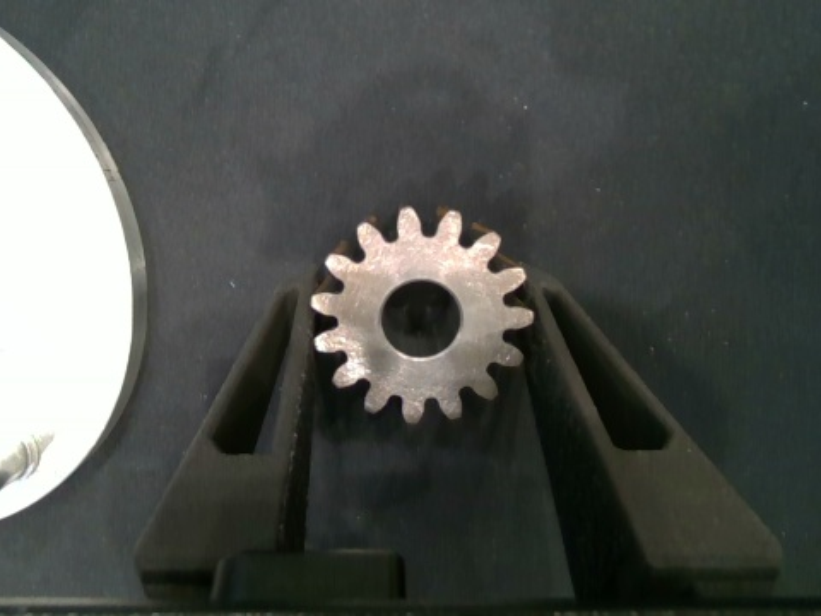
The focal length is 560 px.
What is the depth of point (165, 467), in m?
0.14
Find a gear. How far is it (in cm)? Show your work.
Position in the image: (418, 259)
Edges: (414, 210), (429, 399)
Span in pixels = √((429 - 414)² + (399 - 210)²) = 190 px
Physical span ≈ 3.7 cm
Distance = focal length · physical span / span in pixels = 560 · 3.7 / 190 = 10.9 cm
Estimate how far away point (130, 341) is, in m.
0.13
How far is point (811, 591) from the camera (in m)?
0.14
